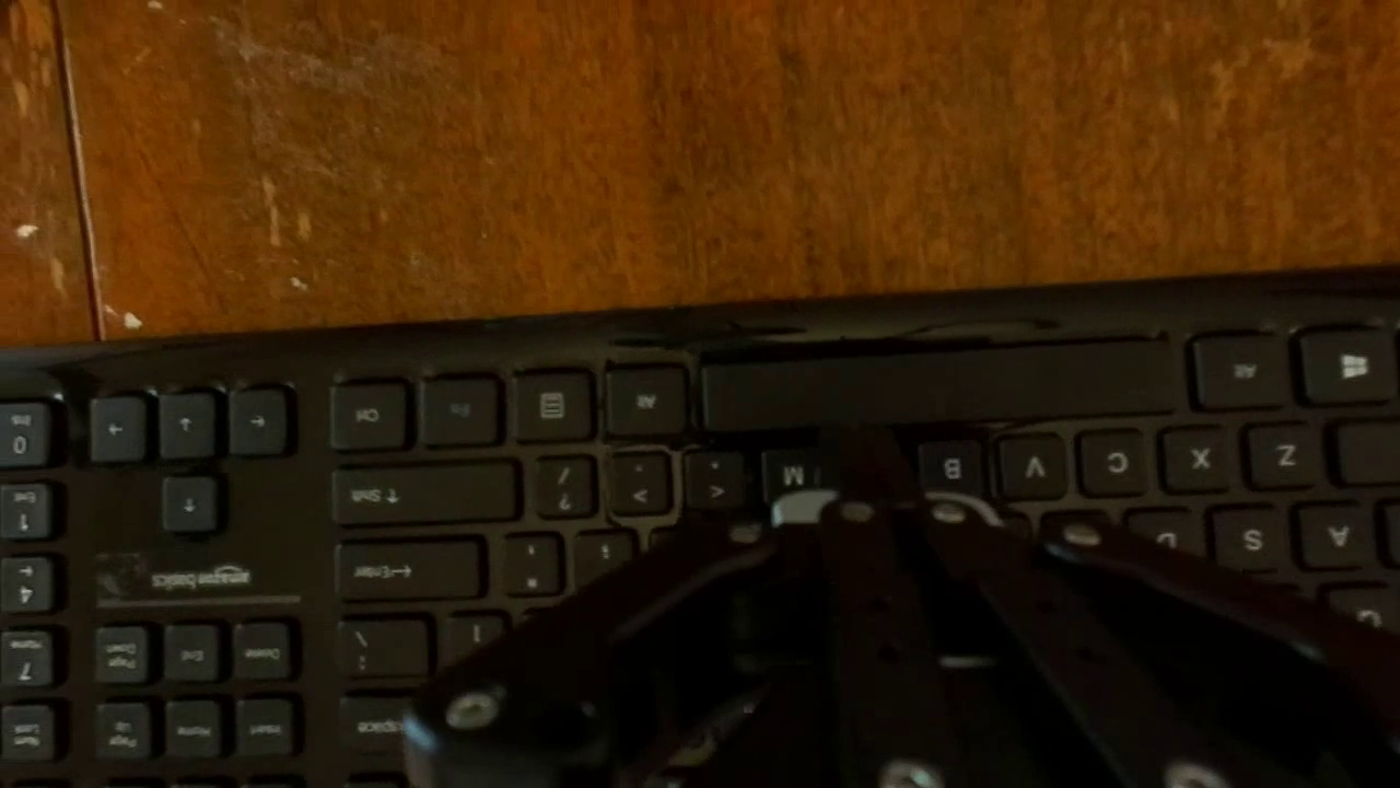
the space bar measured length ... 4 inches.
